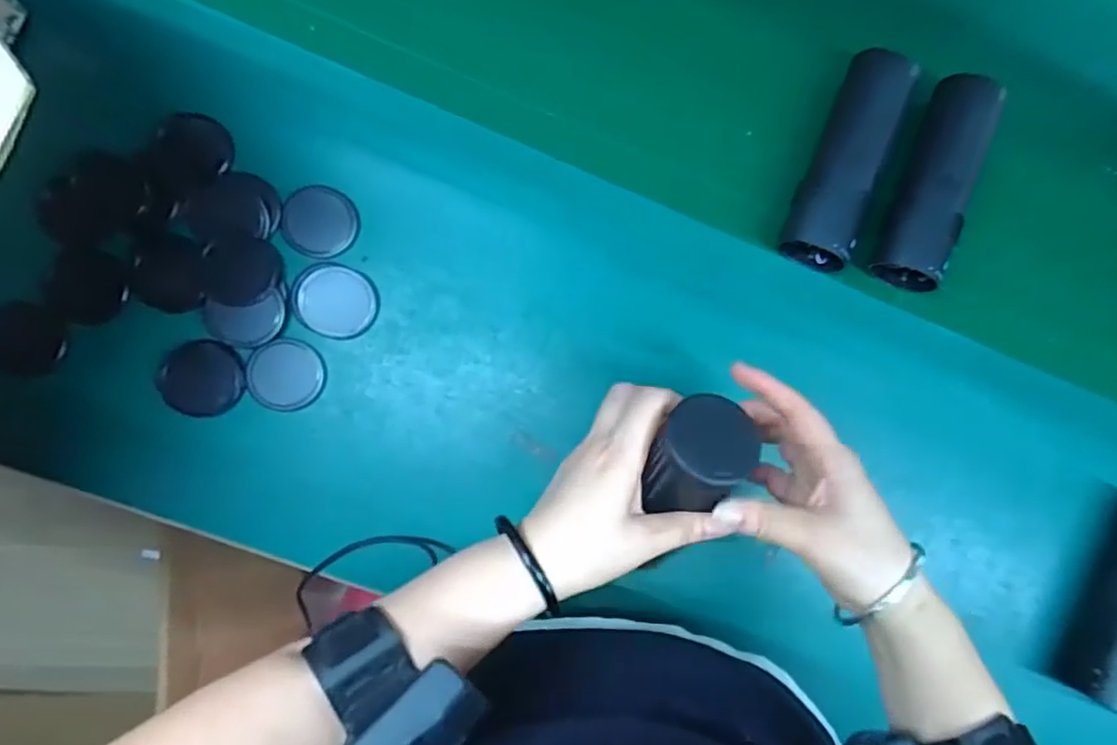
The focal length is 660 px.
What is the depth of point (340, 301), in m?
0.467
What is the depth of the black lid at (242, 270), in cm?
46.3
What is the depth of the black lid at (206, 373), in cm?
46.0
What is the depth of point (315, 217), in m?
0.469
